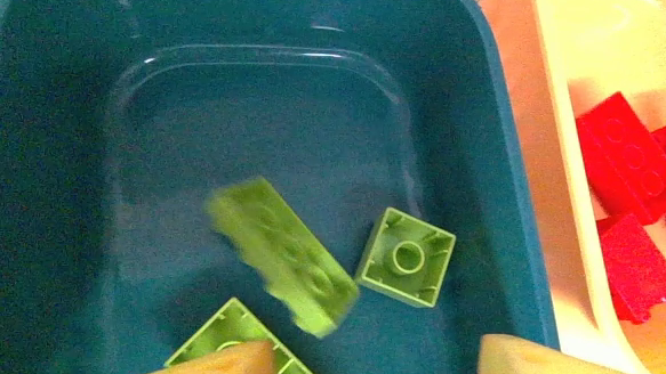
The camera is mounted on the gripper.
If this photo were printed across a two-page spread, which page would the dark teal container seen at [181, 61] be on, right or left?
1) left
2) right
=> 1
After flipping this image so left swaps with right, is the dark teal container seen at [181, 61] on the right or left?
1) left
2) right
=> 2
